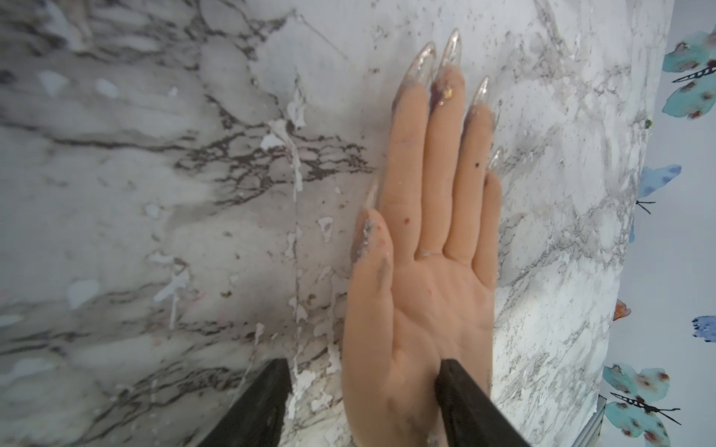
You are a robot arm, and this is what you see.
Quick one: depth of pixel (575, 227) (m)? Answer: 0.276
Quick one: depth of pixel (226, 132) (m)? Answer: 0.079
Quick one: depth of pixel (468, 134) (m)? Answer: 0.124
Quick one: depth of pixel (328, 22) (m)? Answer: 0.091
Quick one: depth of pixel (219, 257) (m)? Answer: 0.082
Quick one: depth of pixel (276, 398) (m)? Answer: 0.083
